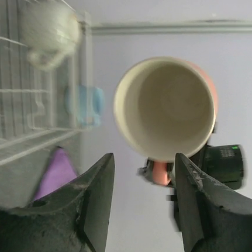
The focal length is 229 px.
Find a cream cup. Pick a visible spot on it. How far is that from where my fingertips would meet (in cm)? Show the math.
Where the fingertips would meet: pixel (143, 155), depth ≈ 14.9 cm
Cream cup: pixel (50, 30), depth ≈ 38.9 cm
Forward = object depth - fingertip depth = 38.9 - 14.9 = 24.0 cm
Right of the fingertips ≈ -16.4 cm
Down from the fingertips ≈ -18.4 cm
Distance = √(forward² + right² + down²) = √(24.0² + (-16.4)² + (-18.4)²) = 34.4 cm
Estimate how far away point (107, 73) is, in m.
0.849
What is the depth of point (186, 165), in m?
0.116
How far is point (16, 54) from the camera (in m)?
0.465
